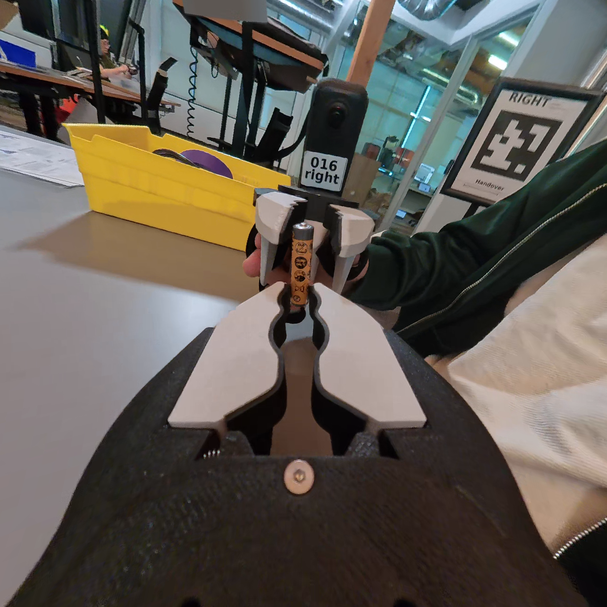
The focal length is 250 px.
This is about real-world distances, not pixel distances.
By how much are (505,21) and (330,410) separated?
4150 mm

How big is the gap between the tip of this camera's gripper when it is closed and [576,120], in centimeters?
98.8

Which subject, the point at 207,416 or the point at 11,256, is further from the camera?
the point at 11,256

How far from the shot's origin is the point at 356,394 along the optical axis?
0.071 m

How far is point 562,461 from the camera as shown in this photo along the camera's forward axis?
0.183 meters

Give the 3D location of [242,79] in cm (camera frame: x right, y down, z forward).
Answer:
(-32.7, -121.0, 137.7)

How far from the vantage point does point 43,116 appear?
233.9 centimetres

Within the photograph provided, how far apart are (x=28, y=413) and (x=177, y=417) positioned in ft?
0.506

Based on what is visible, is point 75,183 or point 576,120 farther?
point 576,120

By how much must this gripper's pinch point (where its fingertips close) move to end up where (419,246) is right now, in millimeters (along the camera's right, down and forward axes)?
(159, -68, 199)

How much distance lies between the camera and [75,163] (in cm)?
49.0

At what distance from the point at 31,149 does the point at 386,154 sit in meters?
5.502

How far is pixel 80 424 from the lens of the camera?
0.150 meters

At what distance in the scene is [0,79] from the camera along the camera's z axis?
160.1cm

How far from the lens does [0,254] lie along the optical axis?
241mm

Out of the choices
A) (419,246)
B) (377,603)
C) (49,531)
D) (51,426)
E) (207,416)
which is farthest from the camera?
(419,246)

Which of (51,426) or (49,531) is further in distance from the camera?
(51,426)

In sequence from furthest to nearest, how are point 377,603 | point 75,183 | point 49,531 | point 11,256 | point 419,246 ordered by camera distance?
point 75,183
point 419,246
point 11,256
point 49,531
point 377,603

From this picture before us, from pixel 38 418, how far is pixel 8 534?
2.21 inches

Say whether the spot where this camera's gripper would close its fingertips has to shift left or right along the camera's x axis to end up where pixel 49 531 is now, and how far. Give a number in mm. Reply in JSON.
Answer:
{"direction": "left", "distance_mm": 112}

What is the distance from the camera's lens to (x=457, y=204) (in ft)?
8.838

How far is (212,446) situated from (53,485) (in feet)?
0.435

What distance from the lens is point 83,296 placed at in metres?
0.230

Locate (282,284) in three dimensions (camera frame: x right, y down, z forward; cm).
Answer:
(-1.0, -0.9, 12.2)

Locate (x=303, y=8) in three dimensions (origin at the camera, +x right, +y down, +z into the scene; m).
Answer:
(-0.003, -5.080, 4.384)

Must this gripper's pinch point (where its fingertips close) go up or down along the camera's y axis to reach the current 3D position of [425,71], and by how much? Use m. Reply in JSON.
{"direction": "up", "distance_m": 3.970}

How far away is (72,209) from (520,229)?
0.589m
